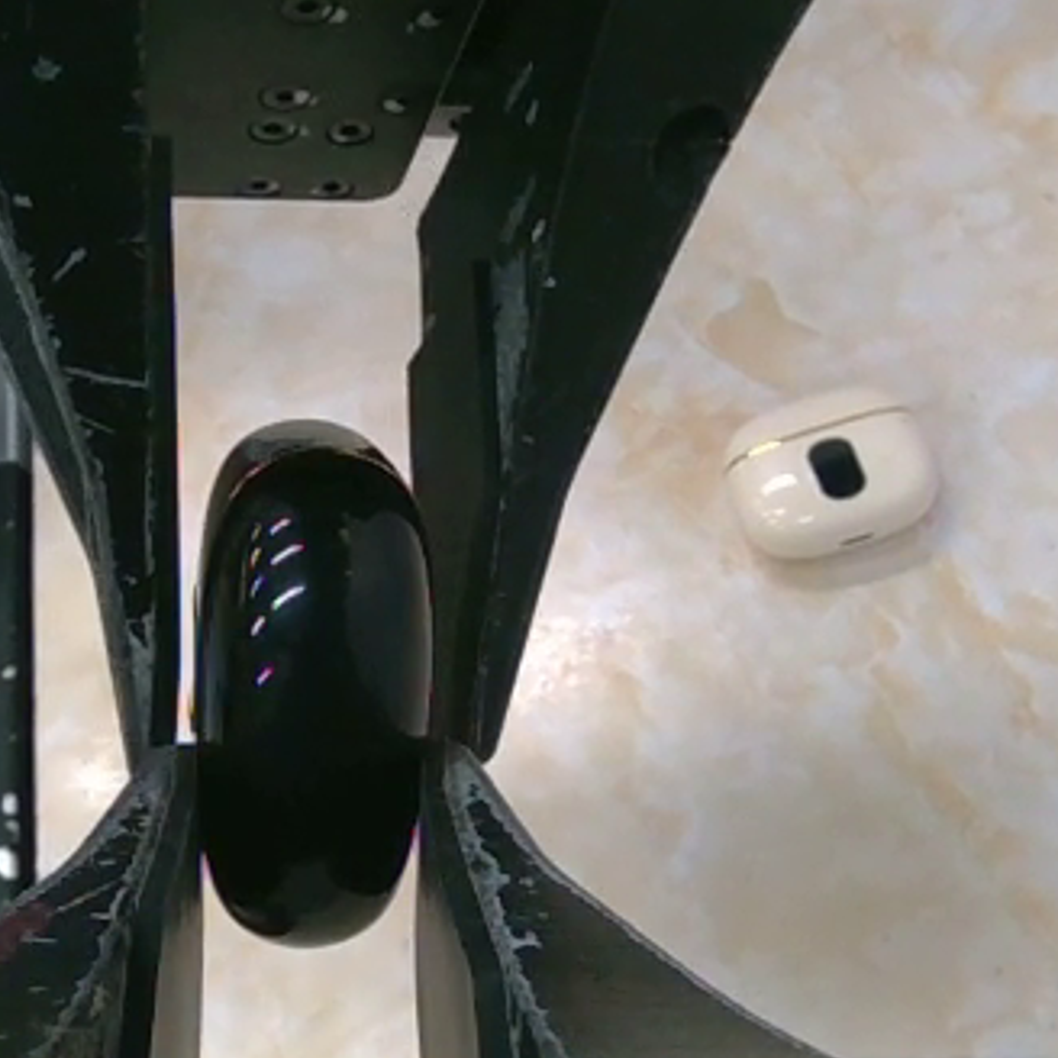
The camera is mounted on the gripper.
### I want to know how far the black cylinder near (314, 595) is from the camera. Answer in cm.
13.1 cm.

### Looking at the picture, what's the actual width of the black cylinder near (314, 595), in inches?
0.9 in.

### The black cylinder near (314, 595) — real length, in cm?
5.2 cm.

